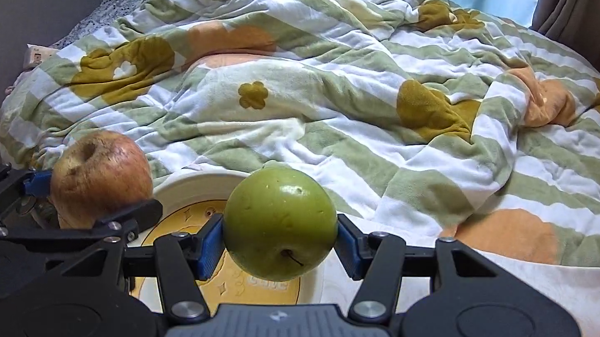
With fingers that open to 6 cm, is the green apple at (279, 216) narrow enough for the gripper to close around it? Answer in JSON.
=> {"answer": true}
which way does the brown apple at (101, 174) need to move to get to the green apple at (279, 216)? left or right? Answer in JSON.
=> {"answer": "right"}
